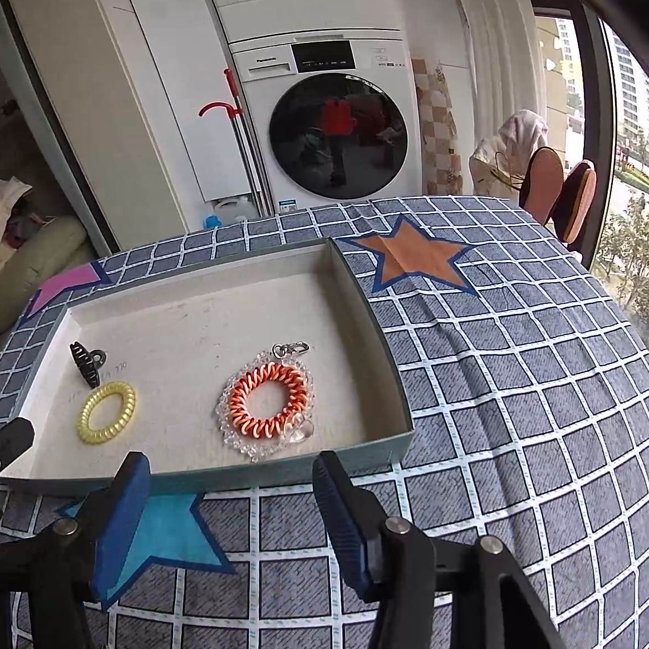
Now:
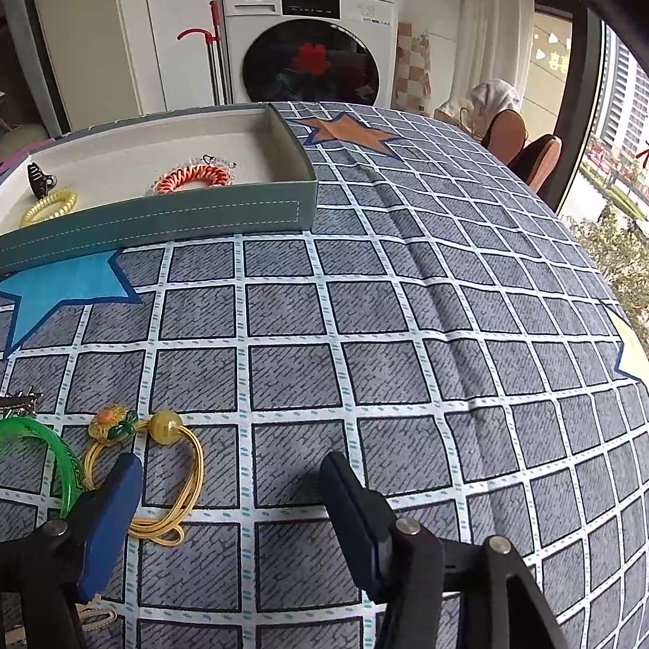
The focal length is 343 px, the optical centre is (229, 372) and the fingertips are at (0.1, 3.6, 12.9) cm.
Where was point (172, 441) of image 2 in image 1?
out of view
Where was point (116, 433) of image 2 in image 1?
out of view
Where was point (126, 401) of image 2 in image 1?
out of view
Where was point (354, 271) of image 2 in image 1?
[443, 520]
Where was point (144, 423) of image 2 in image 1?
out of view
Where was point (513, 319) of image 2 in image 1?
[582, 521]
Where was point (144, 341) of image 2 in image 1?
[246, 619]
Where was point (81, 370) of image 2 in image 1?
[189, 642]
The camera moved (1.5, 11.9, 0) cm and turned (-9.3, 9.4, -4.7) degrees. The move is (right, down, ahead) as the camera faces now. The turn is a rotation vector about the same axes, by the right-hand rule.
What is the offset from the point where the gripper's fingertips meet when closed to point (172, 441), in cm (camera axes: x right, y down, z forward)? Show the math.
Same point in image 1: out of view, so can't triangulate
Depth ≈ 13.1 cm
Right of the camera = (x − centre x) × depth ÷ focal length = (172 − 229) × 13.1 ÷ 343 = -2.2 cm
Down from the camera = (y − centre y) × depth ÷ focal length = (441 − 372) × 13.1 ÷ 343 = 2.6 cm
Offset = (right, down, depth) − fingertips = (-2.2, 2.6, 13.1) − (0.1, 3.6, 12.9) = (-2.3, -1.0, 0.2) cm
Would the fingertips close on that exact spot? maybe
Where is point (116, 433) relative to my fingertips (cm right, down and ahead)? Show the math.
Same point in image 1: out of view, so can't triangulate
Depth ≈ 12.6 cm
Right of the camera ≈ -4.4 cm
Down from the camera ≈ 2.4 cm
Offset = (right, down, depth) − fingertips = (-4.4, 2.4, 12.6) − (0.1, 3.6, 12.9) = (-4.5, -1.2, -0.3) cm
Would the fingertips close on that exact spot? maybe
